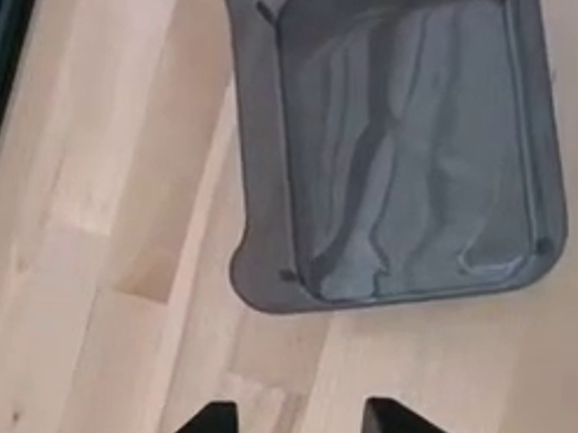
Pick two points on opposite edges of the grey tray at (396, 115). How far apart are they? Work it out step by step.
Actual span ≈ 14.8 cm
Opposite edges: (238, 100), (549, 77)
Span in the image = √((549 − 238)² + (100 − 77)²) = 312 px
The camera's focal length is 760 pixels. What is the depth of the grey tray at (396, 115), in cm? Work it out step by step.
Distance from the camera = focal length × actual span / span in the image = 760 × 14.8 / 312 = 36.1 cm
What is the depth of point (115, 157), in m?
0.455
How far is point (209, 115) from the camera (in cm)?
43.5
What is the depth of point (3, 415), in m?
0.473
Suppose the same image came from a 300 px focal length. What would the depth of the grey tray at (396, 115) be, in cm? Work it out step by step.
Distance from the camera = focal length × actual span / span in the image = 300 × 14.8 / 312 = 14.2 cm
